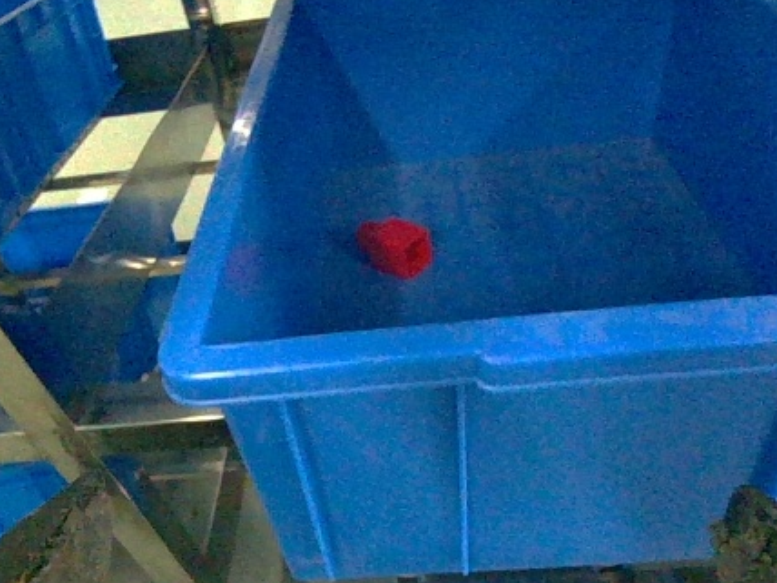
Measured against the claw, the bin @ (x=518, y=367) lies right.
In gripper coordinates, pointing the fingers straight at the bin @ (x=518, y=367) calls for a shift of 45 millimeters right and 60 millimeters down.
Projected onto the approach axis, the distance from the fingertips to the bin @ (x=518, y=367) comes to 128 millimeters.
